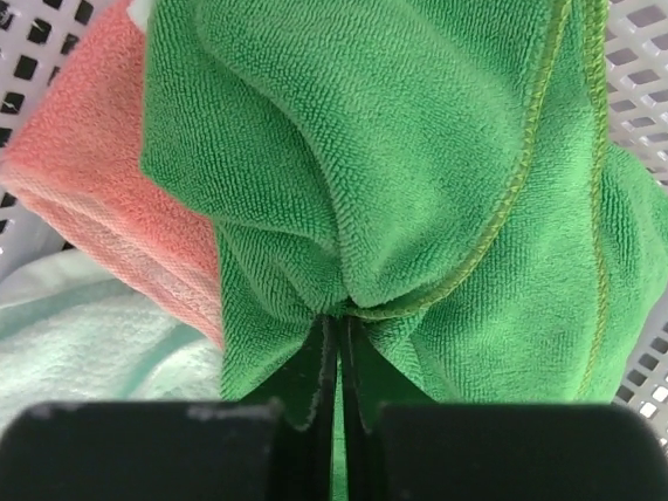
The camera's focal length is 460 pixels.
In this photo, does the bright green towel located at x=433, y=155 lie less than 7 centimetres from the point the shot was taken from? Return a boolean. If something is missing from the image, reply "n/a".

false

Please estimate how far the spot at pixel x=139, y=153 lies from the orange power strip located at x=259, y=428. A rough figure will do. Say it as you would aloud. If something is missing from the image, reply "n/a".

n/a

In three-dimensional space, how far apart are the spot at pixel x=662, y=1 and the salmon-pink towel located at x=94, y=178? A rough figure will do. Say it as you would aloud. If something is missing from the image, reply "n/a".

sixteen centimetres

